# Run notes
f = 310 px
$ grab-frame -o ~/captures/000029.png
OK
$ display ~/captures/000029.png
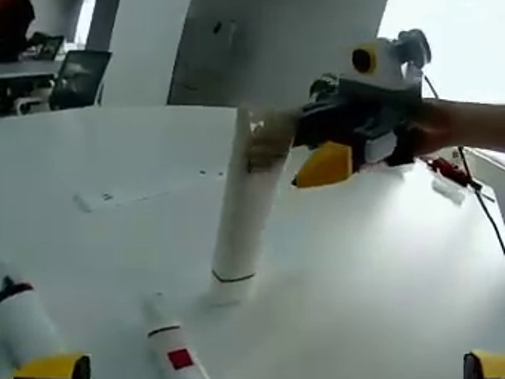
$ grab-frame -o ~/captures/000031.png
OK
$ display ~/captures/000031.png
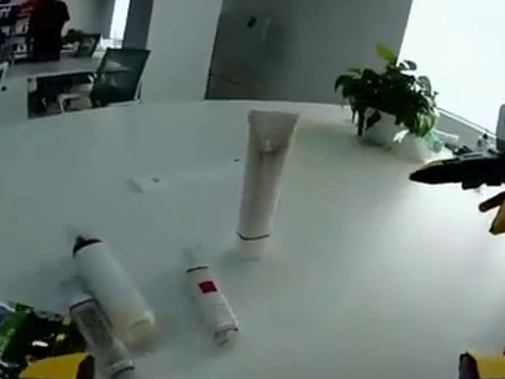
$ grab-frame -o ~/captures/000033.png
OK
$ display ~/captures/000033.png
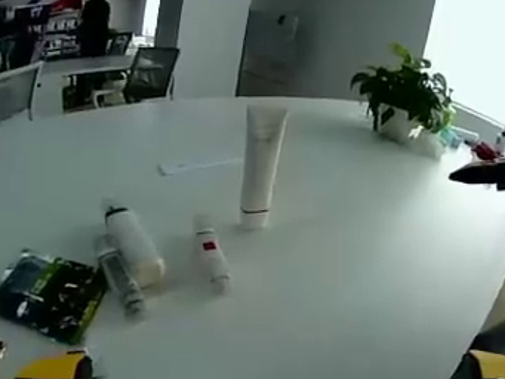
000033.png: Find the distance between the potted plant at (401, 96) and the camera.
Approximately 100cm
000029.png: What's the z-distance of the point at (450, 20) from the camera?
Approximately 183cm
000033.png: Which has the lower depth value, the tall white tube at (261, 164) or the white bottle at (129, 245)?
The white bottle
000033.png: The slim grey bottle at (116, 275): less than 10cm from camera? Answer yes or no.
No
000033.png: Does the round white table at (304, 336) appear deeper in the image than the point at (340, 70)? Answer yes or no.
No
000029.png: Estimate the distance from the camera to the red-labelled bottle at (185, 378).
Approximately 18cm
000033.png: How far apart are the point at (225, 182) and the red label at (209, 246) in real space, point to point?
Approximately 23cm
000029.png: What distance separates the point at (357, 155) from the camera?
Approximately 24cm
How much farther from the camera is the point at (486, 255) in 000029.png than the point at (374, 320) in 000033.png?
21cm
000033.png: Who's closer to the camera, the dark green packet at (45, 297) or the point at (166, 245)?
The dark green packet at (45, 297)
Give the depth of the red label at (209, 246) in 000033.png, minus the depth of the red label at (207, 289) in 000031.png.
9cm
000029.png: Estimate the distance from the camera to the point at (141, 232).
Approximately 36cm
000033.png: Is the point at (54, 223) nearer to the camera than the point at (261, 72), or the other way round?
The point at (54, 223)
